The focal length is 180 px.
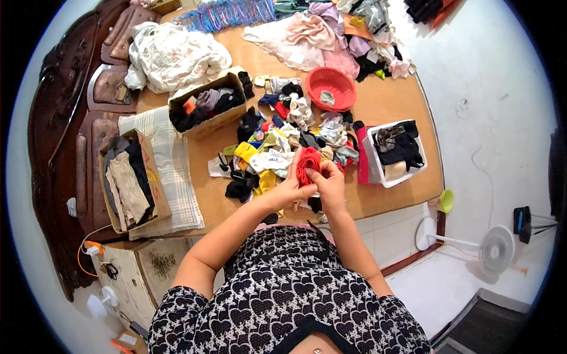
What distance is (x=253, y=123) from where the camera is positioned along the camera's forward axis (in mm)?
854

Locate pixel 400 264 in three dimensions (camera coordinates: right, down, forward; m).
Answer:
(1.167, 0.899, 1.393)

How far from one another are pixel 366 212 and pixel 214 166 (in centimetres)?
83.8

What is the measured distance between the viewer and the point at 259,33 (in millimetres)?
900

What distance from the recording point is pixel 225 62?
0.85 m

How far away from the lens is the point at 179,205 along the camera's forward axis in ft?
2.49

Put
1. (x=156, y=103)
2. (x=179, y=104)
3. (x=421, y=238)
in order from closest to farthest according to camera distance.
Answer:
(x=179, y=104) < (x=156, y=103) < (x=421, y=238)

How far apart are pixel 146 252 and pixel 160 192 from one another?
1.086 ft

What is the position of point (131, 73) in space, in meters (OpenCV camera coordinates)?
(-0.948, -0.631, 0.686)

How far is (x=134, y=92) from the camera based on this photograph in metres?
0.77

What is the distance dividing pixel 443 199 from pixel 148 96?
2572mm

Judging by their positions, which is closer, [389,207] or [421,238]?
[389,207]

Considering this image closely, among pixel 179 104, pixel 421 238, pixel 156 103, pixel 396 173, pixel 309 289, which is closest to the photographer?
pixel 309 289

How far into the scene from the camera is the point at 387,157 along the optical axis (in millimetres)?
711

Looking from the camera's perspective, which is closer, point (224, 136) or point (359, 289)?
point (359, 289)

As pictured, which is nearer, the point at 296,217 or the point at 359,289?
the point at 359,289

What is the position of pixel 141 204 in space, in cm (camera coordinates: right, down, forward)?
(-54.9, 11.3, 53.6)

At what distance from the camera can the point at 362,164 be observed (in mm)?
896

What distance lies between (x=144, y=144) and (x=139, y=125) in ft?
0.67

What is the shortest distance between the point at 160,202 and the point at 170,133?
36.9 centimetres

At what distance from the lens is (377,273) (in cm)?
33.4

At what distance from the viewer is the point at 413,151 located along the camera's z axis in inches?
27.35

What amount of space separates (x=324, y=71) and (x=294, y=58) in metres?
0.21
